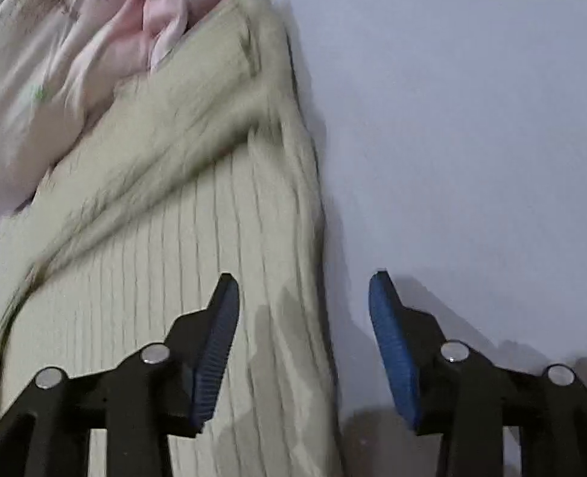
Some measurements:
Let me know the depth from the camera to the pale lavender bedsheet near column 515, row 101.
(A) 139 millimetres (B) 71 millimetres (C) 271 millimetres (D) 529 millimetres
A
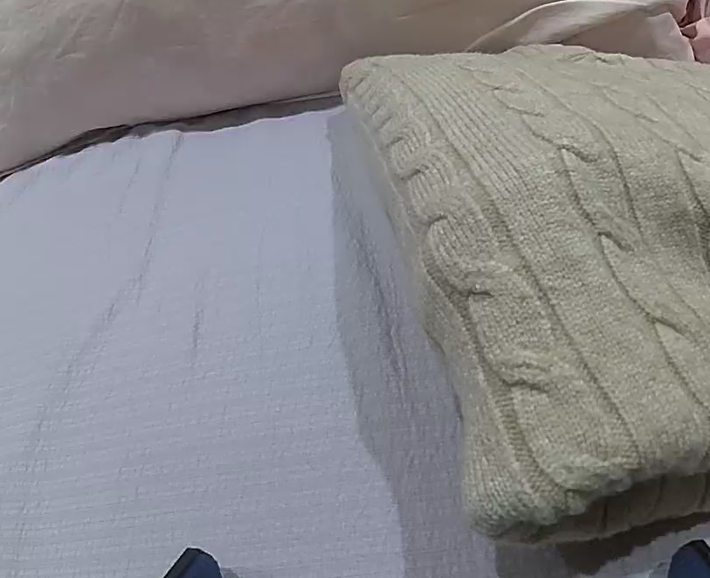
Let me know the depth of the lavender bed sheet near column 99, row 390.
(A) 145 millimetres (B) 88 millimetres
A
